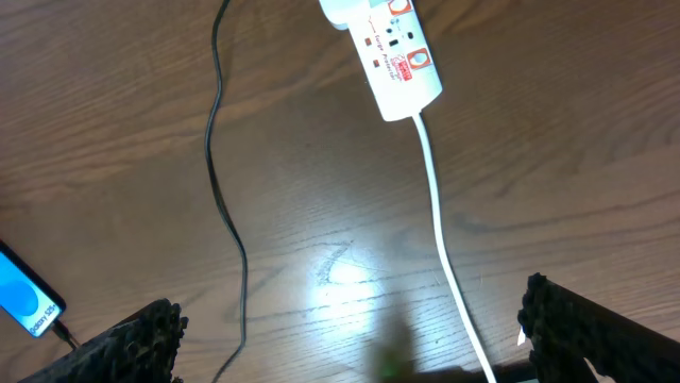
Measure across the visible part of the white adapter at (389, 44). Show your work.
True size ≈ 6.4 cm
Opposite edges: (361, 61), (420, 27)
Size in pixels = √((420 − 361)² + (61 − 27)²) = 68 px
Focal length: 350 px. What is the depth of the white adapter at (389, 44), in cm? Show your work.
Distance from the camera = focal length × true size / size in pixels = 350 × 6.4 / 68 = 32.9 cm
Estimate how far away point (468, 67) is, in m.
0.35
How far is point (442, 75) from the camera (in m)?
0.35
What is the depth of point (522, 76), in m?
0.34
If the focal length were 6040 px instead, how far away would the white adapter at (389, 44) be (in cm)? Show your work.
Distance from the camera = focal length × true size / size in pixels = 6040 × 6.4 / 68 = 568.5 cm
